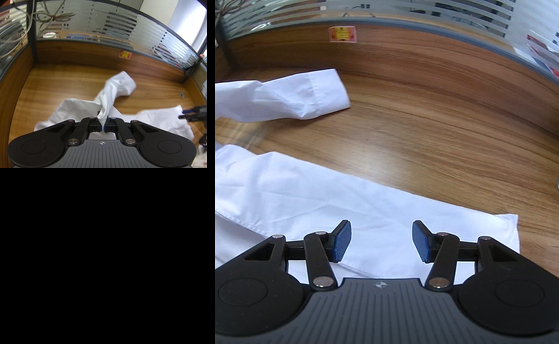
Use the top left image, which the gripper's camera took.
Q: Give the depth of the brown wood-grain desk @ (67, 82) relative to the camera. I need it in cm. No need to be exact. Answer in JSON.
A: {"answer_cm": 39}
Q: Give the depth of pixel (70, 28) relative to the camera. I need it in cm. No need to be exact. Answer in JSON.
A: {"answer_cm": 32}
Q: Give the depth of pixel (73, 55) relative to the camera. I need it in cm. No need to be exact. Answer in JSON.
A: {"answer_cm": 41}
